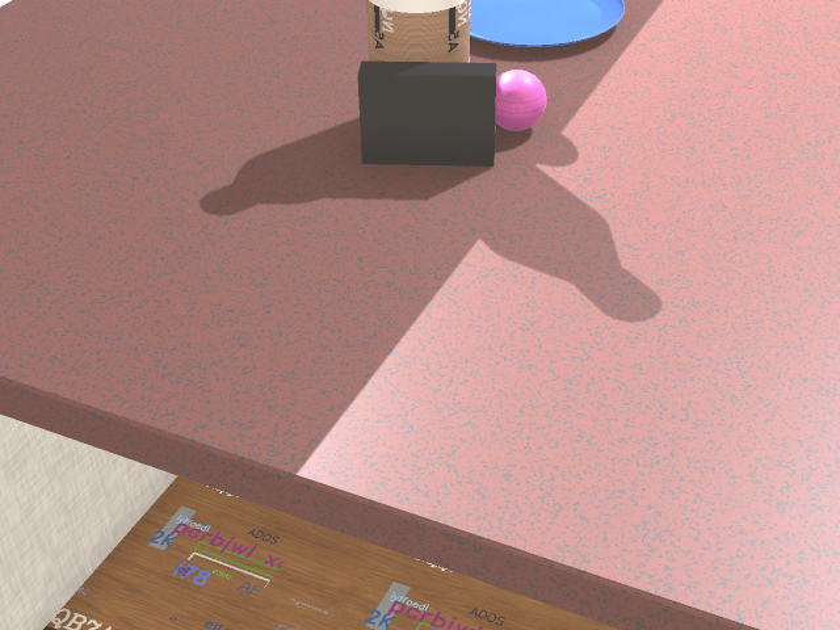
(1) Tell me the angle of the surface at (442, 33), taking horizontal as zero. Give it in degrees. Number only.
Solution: 90
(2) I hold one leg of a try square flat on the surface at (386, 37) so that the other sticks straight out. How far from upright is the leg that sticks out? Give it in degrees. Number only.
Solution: 90
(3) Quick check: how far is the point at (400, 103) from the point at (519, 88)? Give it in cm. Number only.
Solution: 8.8
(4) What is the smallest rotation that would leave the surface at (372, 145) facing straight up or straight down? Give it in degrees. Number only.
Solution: 90
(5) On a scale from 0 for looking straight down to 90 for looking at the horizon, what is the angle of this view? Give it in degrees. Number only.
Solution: 53
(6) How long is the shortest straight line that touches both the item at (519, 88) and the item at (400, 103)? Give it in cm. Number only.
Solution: 1.8
